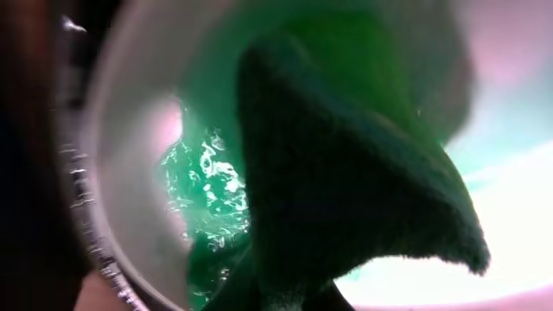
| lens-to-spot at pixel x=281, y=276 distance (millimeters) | 68 |
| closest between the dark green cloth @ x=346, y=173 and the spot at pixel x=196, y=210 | dark green cloth @ x=346, y=173 |
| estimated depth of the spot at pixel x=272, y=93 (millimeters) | 72 |
